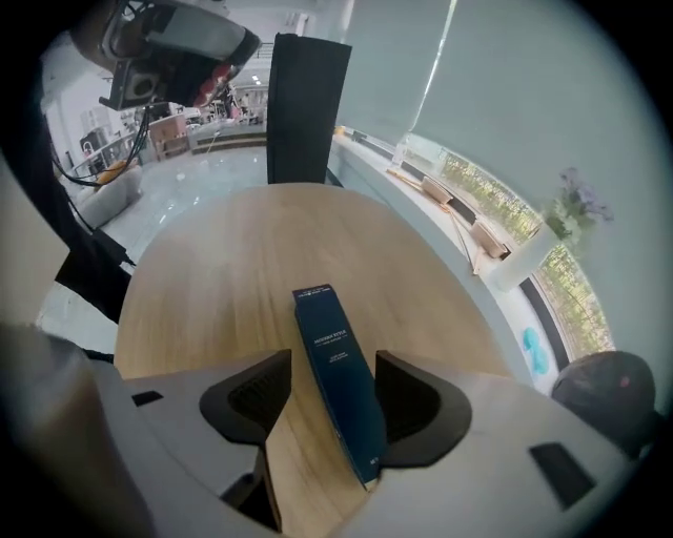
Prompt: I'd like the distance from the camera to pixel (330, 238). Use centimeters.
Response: 24.3 centimeters

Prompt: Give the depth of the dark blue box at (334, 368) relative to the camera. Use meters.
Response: 0.115 meters

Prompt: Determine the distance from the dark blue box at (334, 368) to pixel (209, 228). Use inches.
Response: 10.5 inches

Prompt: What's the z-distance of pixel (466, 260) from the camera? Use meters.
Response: 0.414 meters

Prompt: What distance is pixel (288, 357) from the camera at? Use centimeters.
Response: 8.7 centimeters

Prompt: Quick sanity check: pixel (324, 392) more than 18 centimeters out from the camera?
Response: no

